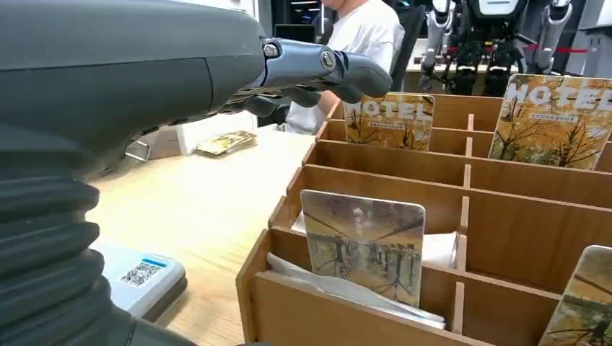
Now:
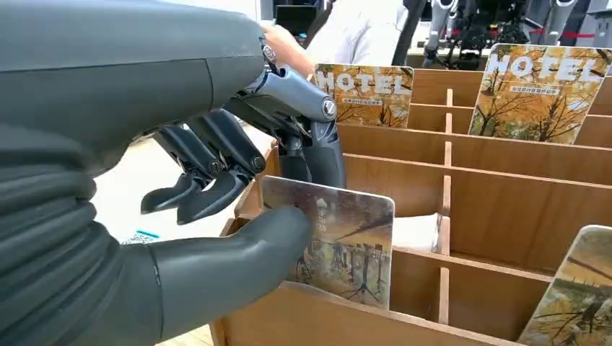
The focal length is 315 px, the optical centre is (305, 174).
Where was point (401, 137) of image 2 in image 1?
[423, 159]
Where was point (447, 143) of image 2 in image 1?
[467, 165]
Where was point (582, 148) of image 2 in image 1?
[601, 174]
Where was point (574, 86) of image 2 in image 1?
[593, 114]
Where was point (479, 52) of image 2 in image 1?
[475, 68]
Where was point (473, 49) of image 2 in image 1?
[469, 65]
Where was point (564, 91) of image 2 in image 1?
[583, 119]
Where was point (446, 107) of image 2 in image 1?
[466, 132]
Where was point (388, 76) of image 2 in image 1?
[411, 104]
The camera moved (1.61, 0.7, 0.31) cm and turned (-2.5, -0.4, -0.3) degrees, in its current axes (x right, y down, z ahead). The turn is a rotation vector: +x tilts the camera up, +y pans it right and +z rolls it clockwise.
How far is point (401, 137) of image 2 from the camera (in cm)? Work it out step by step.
In image 1: (423, 159)
Lens distortion: small
Without the rotation = (423, 159) rotated by (2.5, 0.4, 0.3) degrees = (426, 146)
Disparity in x = 426 - 401 = 25 px
Pixels from centre = 426 - 305 = 121 px
Depth = (focal length · move right - pixels from centre · move ahead) / disparity = (315 · 1.61 - 121 · 0.31) / 25 = (507.15 - 37.51) / 25 = 469.64 / 25 = 18.8 cm
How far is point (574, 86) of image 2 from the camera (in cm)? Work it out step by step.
In image 1: (593, 114)
Lens distortion: small
Without the rotation = (593, 114) rotated by (2.5, 0.4, 0.3) degrees = (600, 101)
Disparity in x = 600 - 574 = 26 px
Pixels from centre = 600 - 305 = 295 px
Depth = (focal length · move right - pixels from centre · move ahead) / disparity = (315 · 1.61 - 295 · 0.31) / 26 = (507.15 - 91.45) / 26 = 415.7 / 26 = 16.0 cm
